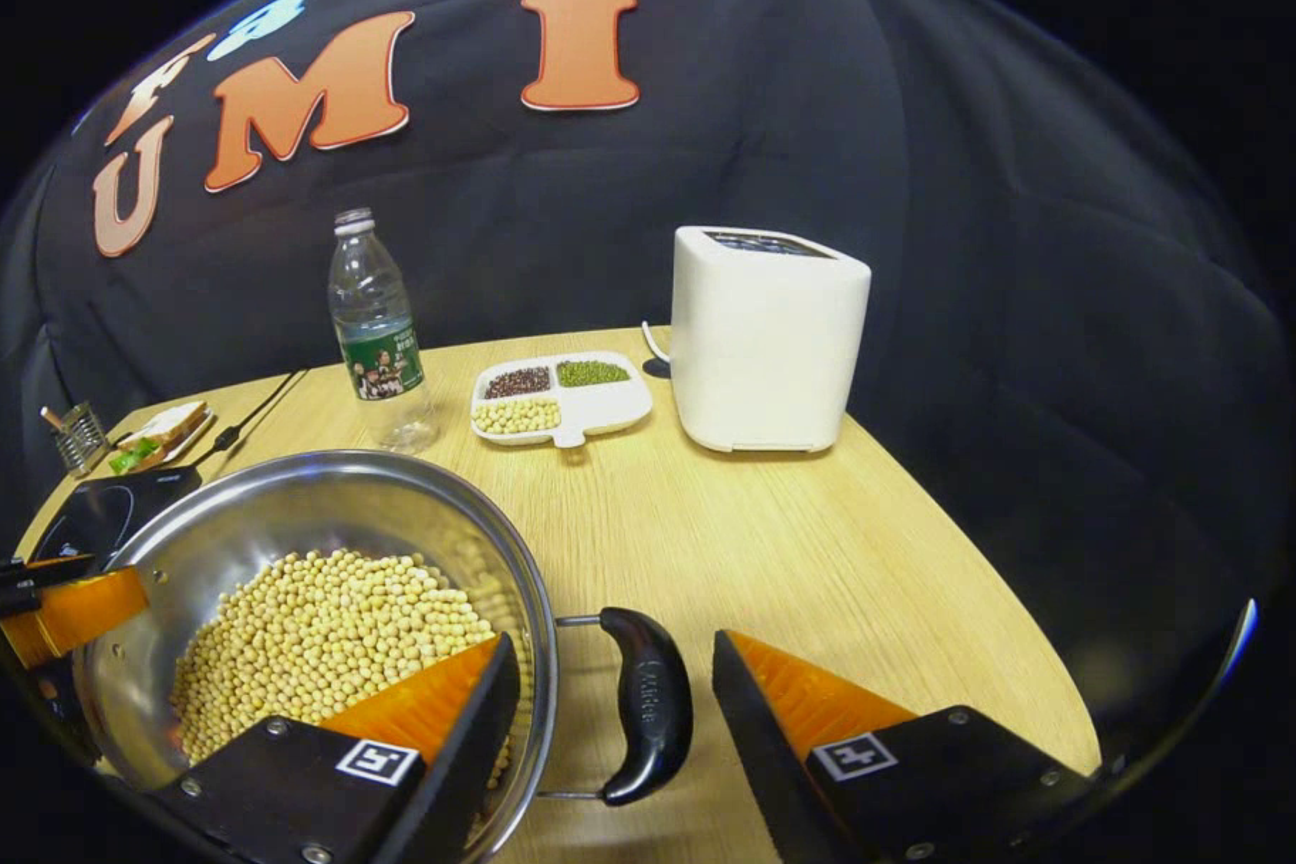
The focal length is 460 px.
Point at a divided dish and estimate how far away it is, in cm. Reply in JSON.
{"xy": [559, 398], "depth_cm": 39.0}
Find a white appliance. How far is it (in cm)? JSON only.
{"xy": [763, 338], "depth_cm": 27.2}
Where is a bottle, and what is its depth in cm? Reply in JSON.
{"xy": [380, 331], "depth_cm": 29.4}
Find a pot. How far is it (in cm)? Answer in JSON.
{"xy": [333, 637], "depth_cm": 18.6}
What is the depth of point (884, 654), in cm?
17.7
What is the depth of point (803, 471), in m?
0.31
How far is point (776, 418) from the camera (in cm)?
30.5
